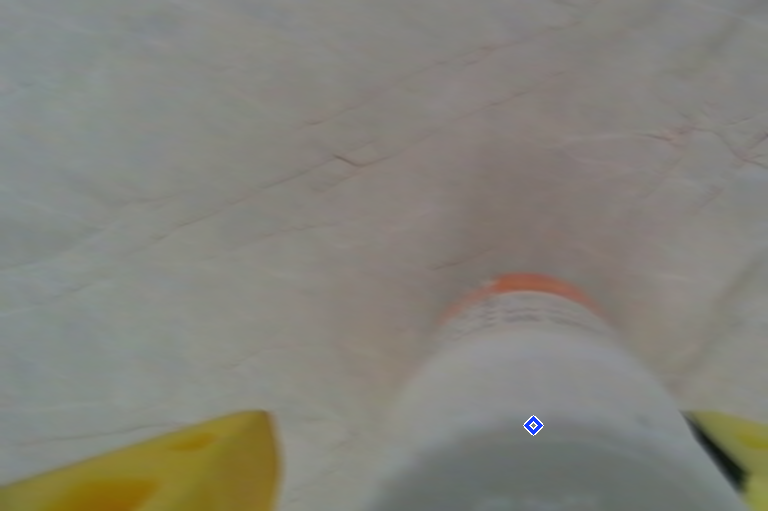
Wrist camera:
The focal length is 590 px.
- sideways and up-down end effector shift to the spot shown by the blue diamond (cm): 0.6 to the right, 2.8 up
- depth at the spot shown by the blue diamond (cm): 5.9
